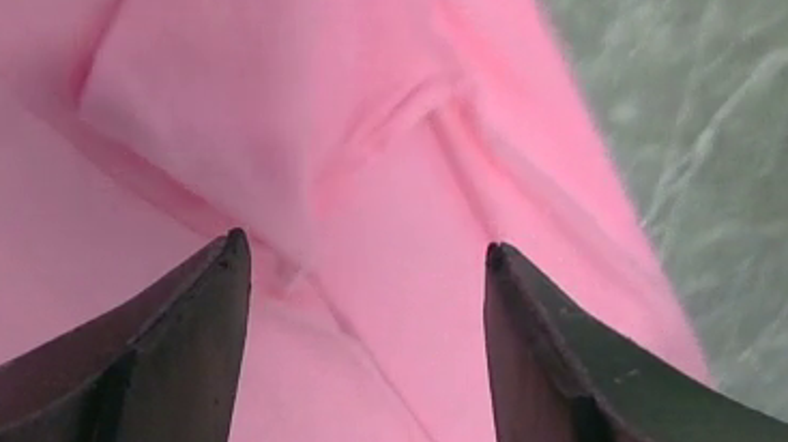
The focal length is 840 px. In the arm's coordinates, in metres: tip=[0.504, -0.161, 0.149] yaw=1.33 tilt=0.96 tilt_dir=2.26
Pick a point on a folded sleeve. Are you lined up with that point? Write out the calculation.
Folded sleeve: pixel (278, 46)
Where the gripper would land if lowered straight down: (112, 165)
Error right in the image: about 0.055 m
Error up in the image: about 0.033 m
Image right, in the arm's axes = (cos(yaw), sin(yaw)) = (cos(1.33), sin(1.33)) = (0.238, 0.971)
Image up, in the arm's axes = (-sin(yaw), cos(yaw)) = (-0.971, 0.238)
Move = error right * image right + error up * image up = 0.055 * (0.238, 0.971) + 0.033 * (-0.971, 0.238) = (-0.019, 0.061) m
Goal = tip + move = (0.504, -0.161) + (-0.019, 0.061) = (0.485, -0.100) m
Distance to move = sqrt((-0.019)^2 + 0.061^2) = 0.064 m
Lined up (within 0.02 m)? 0.064 >= 0.02, so no
